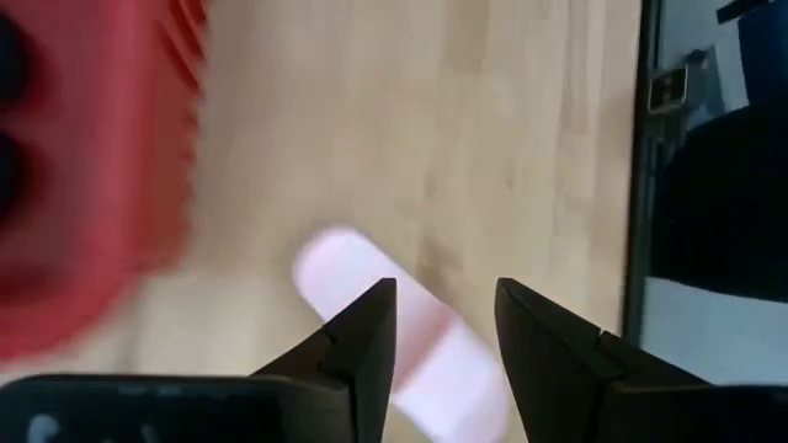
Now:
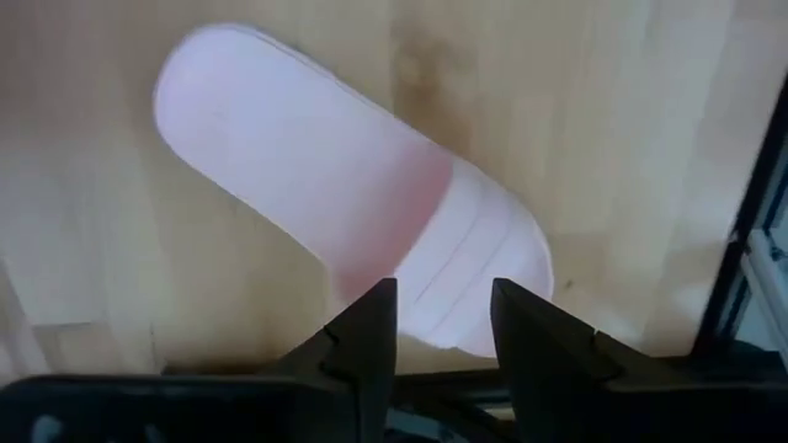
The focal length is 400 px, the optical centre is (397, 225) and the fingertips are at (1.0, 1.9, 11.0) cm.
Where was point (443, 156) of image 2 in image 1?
[444, 306]
